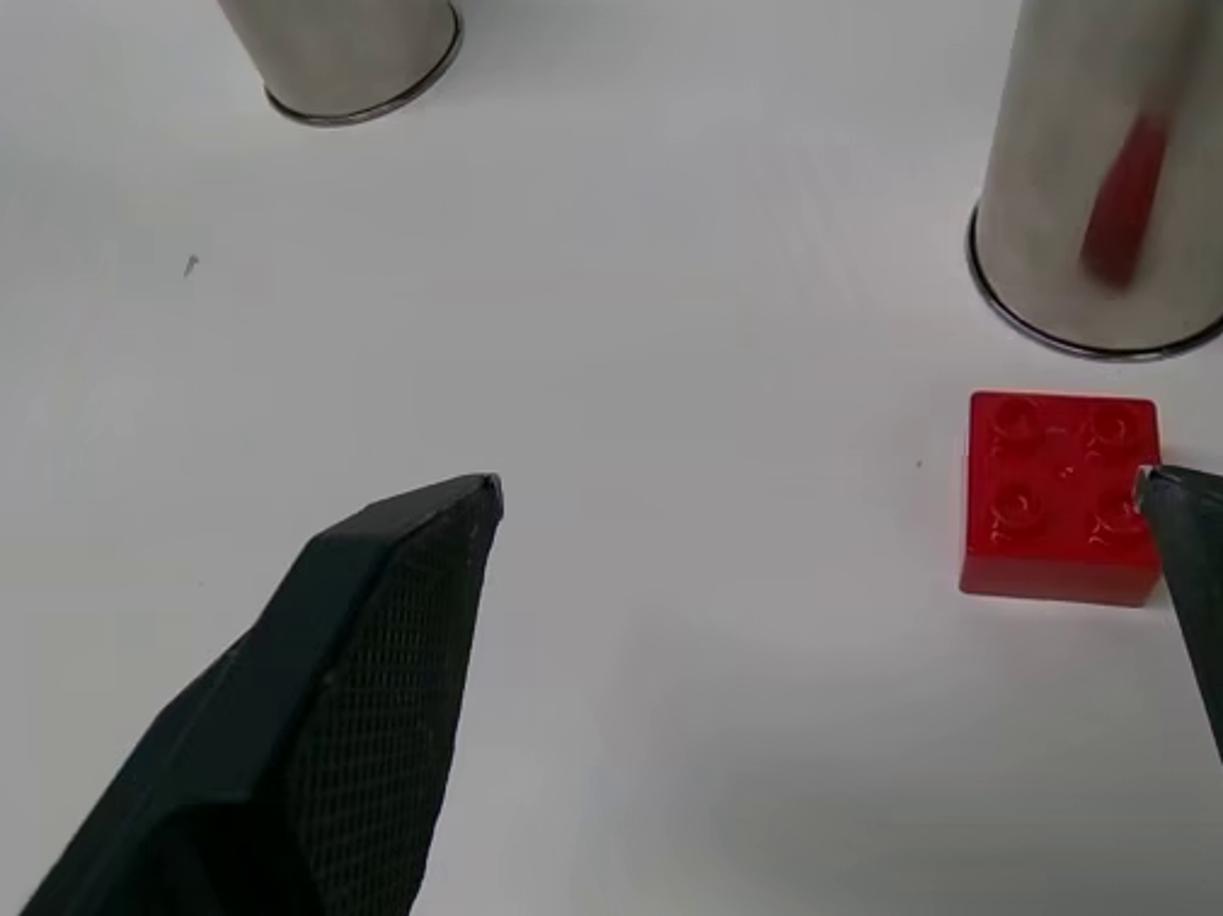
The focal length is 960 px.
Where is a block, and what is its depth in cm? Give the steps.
Pixel: (1057, 527)
Edge pixels: (1059, 600), (1067, 396)
Size in the image = √((1067 - 1059)² + (600 - 396)²) = 204 px
True size ≈ 3.6 cm
Depth = focal length · true size / size in the image = 960 · 3.6 / 204 = 16.9 cm
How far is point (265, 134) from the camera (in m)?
0.266
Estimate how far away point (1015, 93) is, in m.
0.180
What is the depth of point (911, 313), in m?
0.212
